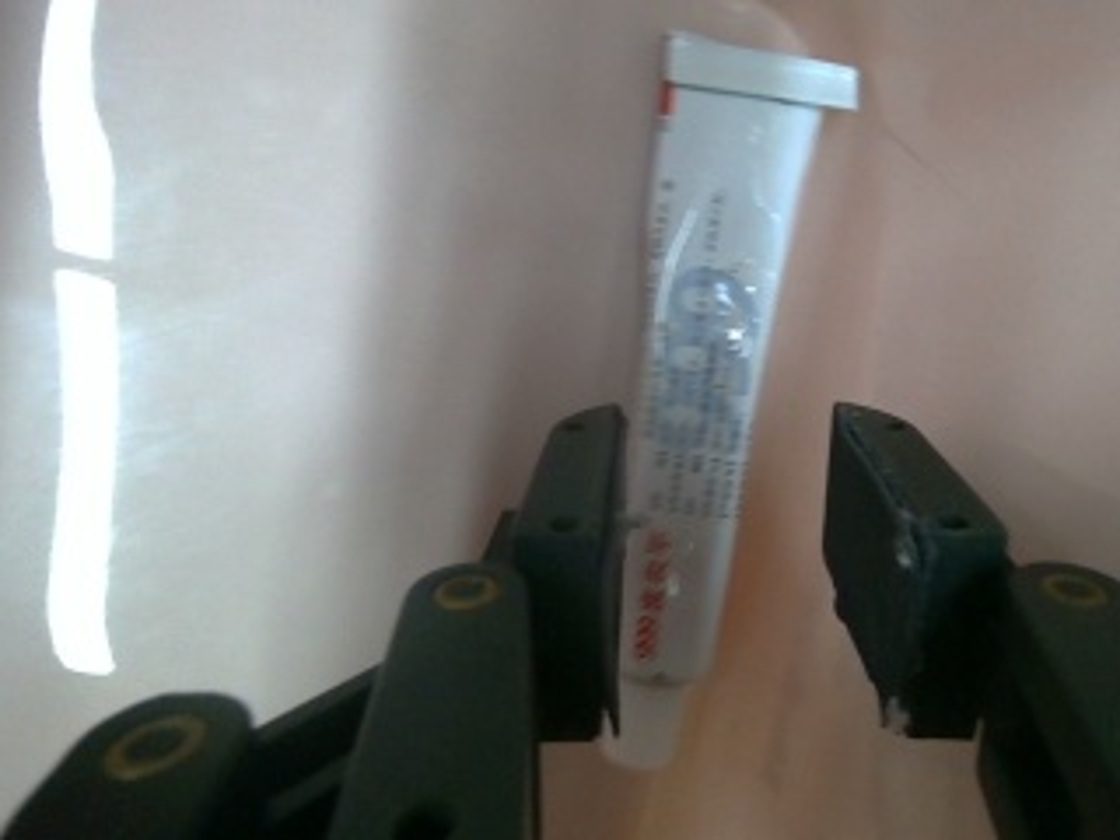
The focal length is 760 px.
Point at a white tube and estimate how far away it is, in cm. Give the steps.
Location: (743, 96)
Edges: (697, 677), (763, 54)
Span in the image = √((763 − 697)² + (677 − 54)²) = 626 px
Actual span ≈ 10.5 cm
Depth = focal length × actual span ÷ span in the image = 760 × 10.5 ÷ 626 = 12.7 cm
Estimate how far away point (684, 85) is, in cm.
13.0
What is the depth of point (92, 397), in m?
0.110
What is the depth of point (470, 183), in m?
0.125
